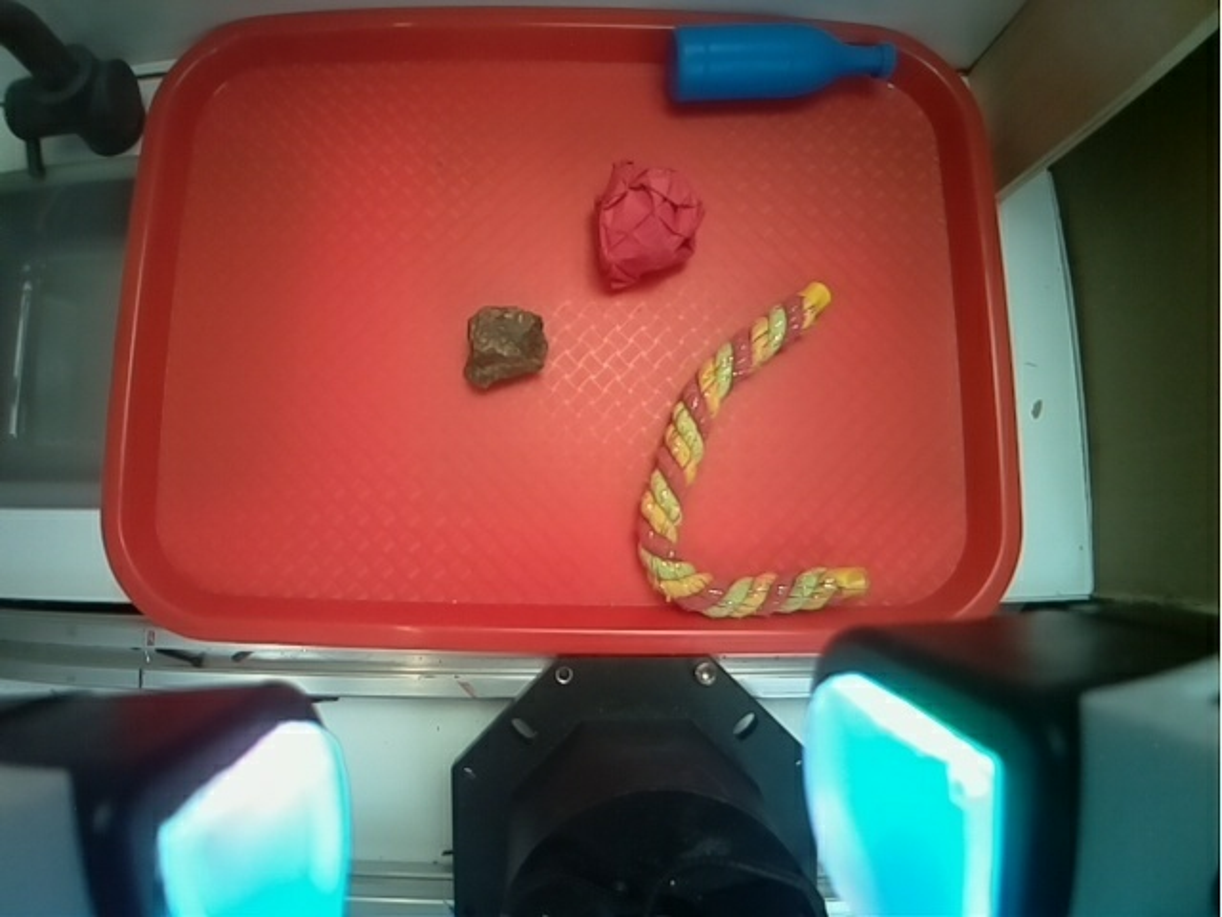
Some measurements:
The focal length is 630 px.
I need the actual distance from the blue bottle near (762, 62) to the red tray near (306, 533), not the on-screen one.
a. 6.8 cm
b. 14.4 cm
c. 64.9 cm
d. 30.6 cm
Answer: d
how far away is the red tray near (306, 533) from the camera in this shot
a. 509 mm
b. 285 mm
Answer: b
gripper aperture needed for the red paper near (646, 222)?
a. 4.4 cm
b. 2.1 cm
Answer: a
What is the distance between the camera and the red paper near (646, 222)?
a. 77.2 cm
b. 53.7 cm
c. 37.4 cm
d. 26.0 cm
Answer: d
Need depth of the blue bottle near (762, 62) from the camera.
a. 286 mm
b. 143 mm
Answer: a
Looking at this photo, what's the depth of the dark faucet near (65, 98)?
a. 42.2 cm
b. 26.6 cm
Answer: b
